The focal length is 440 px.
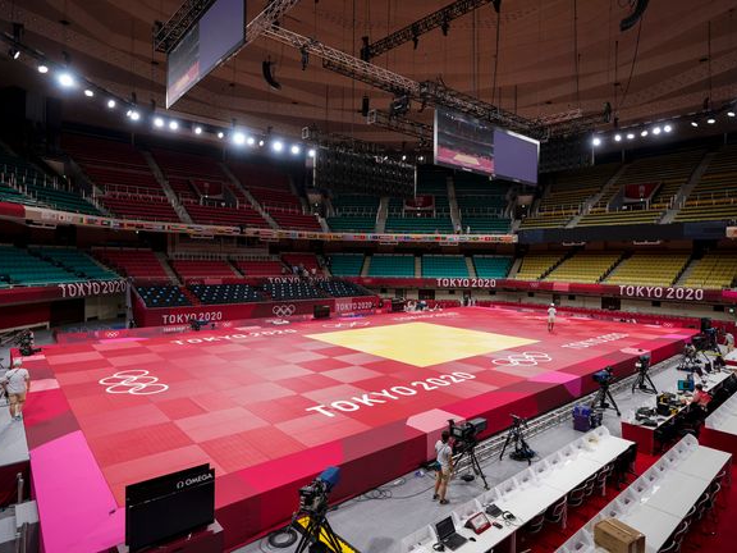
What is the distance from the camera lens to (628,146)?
38184 mm

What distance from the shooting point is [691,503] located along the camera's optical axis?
645cm

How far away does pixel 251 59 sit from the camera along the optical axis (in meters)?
26.8

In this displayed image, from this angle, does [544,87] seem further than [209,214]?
No

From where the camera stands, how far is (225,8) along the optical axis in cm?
970

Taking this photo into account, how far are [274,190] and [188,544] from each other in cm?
3934

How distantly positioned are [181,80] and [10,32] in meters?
17.8

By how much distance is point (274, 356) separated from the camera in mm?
17702

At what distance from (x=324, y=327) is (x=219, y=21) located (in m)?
17.7

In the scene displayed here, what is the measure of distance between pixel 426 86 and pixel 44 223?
21218 mm

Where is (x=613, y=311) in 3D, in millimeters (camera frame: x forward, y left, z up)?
(31237, -17851, -2572)

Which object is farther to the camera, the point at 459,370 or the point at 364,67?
the point at 364,67

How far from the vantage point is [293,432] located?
10076 millimetres

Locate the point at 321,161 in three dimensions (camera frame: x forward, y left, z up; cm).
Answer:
(2383, 243, 609)

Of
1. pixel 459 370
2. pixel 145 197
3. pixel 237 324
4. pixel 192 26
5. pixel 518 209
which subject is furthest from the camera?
pixel 518 209

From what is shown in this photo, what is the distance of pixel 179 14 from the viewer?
47.0 ft

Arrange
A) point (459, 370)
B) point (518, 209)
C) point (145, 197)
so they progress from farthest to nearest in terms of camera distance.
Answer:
point (518, 209)
point (145, 197)
point (459, 370)

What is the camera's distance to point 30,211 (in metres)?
22.9

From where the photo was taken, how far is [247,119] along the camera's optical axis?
34266 mm

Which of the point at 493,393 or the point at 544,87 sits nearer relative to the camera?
the point at 493,393

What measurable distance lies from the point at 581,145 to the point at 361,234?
20638 mm

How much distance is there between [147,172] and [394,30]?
2281 centimetres

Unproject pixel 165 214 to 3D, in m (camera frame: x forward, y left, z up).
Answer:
(32.99, 14.56, 4.47)
